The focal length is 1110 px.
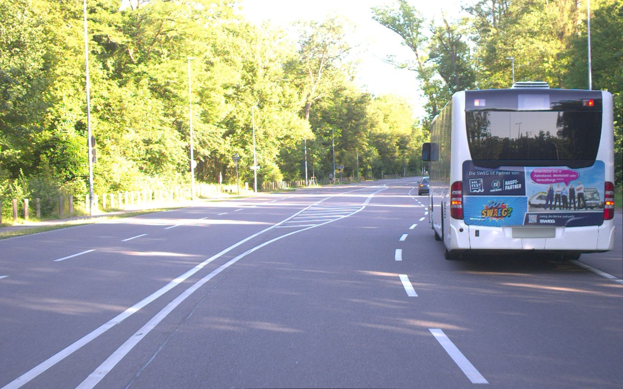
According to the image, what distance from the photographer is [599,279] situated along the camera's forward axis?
16.8m

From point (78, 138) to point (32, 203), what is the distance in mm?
10993

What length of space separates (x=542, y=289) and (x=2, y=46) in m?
27.6

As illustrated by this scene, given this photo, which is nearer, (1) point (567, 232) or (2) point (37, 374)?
(2) point (37, 374)

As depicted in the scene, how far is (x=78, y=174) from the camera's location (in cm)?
5506

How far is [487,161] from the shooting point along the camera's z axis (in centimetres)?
1640

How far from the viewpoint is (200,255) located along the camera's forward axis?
21.6 meters

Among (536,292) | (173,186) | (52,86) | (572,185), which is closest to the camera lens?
(536,292)

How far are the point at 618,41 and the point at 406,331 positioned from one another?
68.2 m

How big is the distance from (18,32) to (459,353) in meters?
32.2

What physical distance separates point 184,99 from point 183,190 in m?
7.78

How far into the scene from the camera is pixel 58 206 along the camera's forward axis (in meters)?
47.0

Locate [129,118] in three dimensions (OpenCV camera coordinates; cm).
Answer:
(-1106, -441, 6823)

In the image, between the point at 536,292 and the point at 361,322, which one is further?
the point at 536,292

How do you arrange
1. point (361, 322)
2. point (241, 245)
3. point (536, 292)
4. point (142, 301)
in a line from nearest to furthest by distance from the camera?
point (361, 322)
point (142, 301)
point (536, 292)
point (241, 245)

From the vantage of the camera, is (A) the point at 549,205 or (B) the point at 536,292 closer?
(B) the point at 536,292

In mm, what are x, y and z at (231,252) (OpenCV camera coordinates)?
(-1593, 1243, 22607)

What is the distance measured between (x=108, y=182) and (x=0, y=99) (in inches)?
662

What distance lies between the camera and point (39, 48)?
129 feet

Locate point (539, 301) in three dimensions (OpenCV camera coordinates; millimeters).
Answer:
(2891, 1390, 13954)

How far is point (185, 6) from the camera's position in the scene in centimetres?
7633

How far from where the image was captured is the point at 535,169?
16.4 meters

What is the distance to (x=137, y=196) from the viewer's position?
61.8 m
